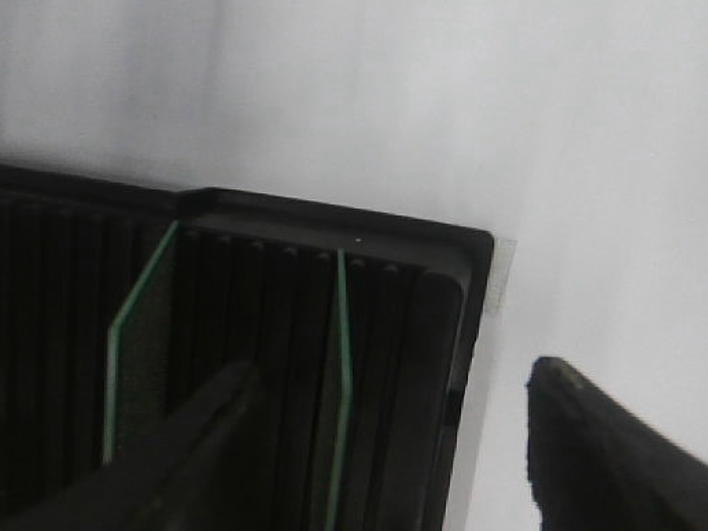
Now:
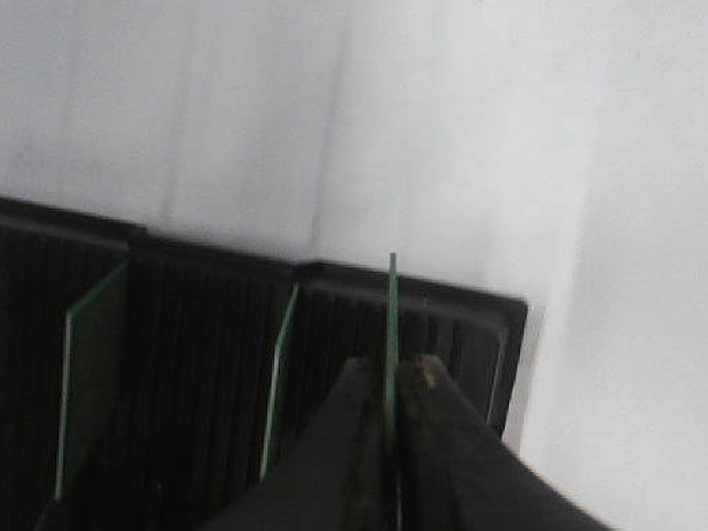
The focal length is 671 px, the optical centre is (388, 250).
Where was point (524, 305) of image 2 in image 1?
[490, 238]
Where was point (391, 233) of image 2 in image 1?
[309, 150]
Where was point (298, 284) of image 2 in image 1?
[176, 223]
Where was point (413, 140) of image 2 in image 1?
[335, 18]
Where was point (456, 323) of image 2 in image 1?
[403, 267]
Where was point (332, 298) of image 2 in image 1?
[227, 238]
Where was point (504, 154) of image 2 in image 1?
[459, 35]
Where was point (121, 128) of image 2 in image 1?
out of view
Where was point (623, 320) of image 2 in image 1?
[618, 254]
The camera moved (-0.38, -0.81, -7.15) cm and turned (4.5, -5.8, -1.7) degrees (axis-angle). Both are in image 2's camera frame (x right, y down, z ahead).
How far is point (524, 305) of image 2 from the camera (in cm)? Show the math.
Same point in image 1: (490, 238)
Lens distortion: small
Without the rotation = (490, 238) rotated by (-4.5, 5.8, 1.7) degrees = (561, 295)
Shift in x = 561 - 524 = 37 px
Pixels from centre = 561 - 388 = 173 px
Depth = (focal length × move right - pixels from centre × move ahead) / shift = (671 × (-0.38) - 173 × (-7.15)) / 37 = (-254.98 - (-1236.95)) / 37 = 981.97 / 37 = 26.5 cm
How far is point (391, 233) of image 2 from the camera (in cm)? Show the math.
Same point in image 1: (309, 150)
Lens distortion: small
Without the rotation = (309, 150) rotated by (-4.5, 5.8, 1.7) degrees = (380, 203)
Shift in y = 203 - 233 = -30 px
Pixels from centre = 203 - 250 = -47 px
Depth = (focal length × move down - pixels from centre × move ahead) / shift = (671 × (-0.81) - (-47) × (-7.15)) / (-30) = (-543.51 - 336.05) / (-30) = -879.56 / (-30) = 29.3 cm
